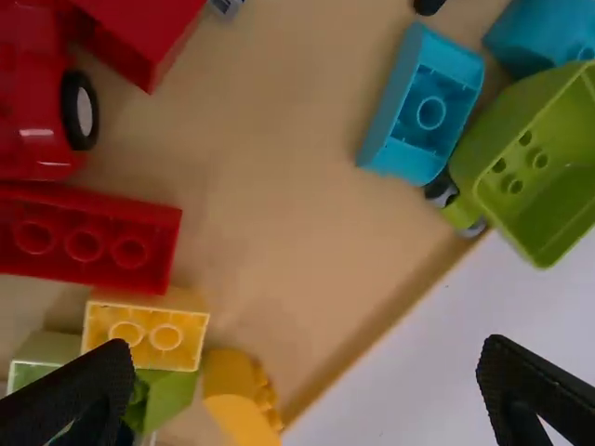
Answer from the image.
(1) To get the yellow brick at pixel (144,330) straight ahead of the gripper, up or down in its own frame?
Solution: down
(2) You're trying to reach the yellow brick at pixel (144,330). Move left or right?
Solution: left
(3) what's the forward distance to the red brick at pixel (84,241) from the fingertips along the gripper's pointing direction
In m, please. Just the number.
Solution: 0.053
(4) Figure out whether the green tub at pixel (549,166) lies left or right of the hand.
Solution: right
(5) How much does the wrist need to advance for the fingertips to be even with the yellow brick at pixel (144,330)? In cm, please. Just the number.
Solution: 5.2
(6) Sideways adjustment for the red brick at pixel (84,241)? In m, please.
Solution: 0.087 left
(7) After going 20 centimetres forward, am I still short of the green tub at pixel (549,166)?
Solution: No.
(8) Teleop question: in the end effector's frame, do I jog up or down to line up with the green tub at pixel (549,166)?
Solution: up
